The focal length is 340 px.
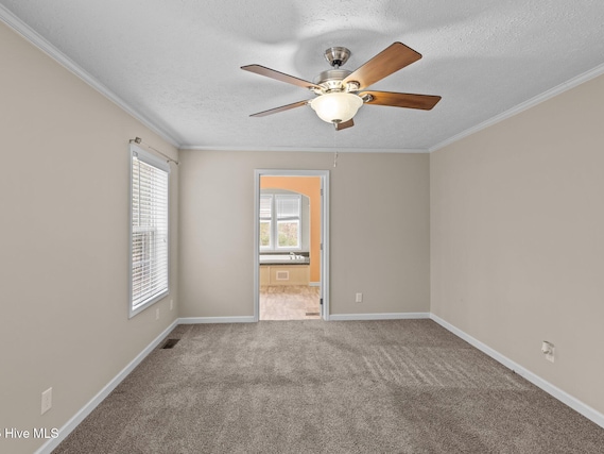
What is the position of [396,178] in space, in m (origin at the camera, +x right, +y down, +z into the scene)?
(1.31, -0.68, 4.67)

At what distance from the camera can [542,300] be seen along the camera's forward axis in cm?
275

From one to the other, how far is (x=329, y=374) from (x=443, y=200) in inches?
105

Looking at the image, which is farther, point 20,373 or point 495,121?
point 495,121

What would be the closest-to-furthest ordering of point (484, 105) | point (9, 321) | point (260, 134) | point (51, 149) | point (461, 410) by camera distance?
point (9, 321), point (51, 149), point (461, 410), point (484, 105), point (260, 134)

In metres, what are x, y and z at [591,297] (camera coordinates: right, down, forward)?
(2.01, 0.49, 2.33)

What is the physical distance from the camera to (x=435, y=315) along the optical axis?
4585mm

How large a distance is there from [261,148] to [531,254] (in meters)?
3.24

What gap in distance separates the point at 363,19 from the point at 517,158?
7.07ft

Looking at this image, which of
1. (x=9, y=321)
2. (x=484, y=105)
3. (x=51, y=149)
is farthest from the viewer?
(x=484, y=105)

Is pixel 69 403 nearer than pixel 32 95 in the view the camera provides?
No

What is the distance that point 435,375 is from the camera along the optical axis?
2.98 m

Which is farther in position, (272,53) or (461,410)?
(461,410)

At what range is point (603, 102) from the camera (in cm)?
224

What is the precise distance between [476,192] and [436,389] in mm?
2069

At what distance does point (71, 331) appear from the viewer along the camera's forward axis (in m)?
2.18

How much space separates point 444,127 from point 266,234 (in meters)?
5.35

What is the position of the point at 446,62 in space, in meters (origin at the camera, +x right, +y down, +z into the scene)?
(0.91, -1.04, 2.12)

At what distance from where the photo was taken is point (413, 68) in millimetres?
2202

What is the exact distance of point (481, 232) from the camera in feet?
11.7

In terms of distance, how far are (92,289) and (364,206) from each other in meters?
3.33

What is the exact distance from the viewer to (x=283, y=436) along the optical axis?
7.02 feet

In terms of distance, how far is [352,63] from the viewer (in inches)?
83.3
